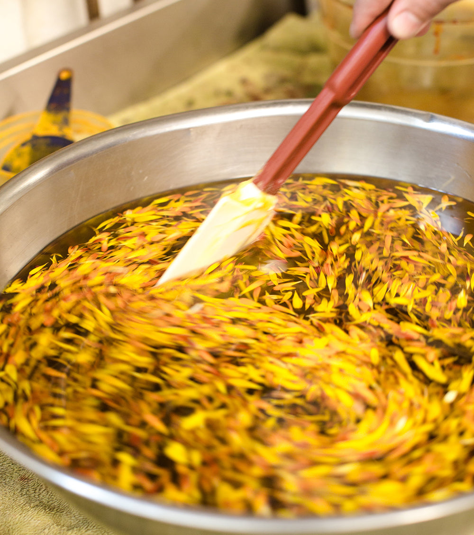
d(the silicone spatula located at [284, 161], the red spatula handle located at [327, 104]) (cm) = 4
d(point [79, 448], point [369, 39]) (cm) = 27
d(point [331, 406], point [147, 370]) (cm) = 10
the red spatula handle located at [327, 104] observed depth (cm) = 49
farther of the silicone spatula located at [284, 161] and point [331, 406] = silicone spatula located at [284, 161]
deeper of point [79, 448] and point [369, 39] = point [369, 39]
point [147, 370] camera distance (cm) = 45
